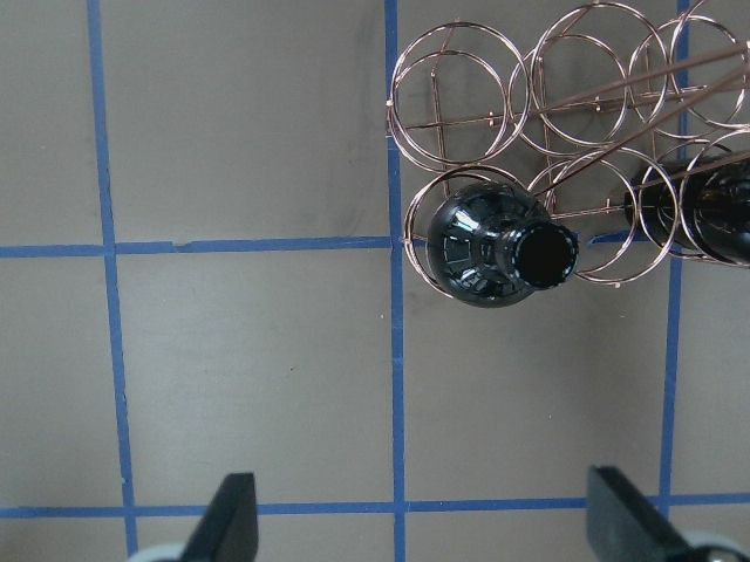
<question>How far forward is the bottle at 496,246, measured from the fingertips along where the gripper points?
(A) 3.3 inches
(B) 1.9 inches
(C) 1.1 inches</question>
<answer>(A) 3.3 inches</answer>
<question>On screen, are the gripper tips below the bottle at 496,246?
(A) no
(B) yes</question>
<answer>(B) yes</answer>
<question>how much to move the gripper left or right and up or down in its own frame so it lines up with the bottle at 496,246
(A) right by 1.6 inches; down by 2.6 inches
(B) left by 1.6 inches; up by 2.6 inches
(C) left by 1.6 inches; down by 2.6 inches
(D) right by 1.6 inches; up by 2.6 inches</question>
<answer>(D) right by 1.6 inches; up by 2.6 inches</answer>
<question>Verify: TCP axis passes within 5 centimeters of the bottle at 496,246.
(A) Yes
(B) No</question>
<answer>(B) No</answer>
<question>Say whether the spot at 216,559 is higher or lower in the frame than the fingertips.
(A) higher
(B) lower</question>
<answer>(B) lower</answer>
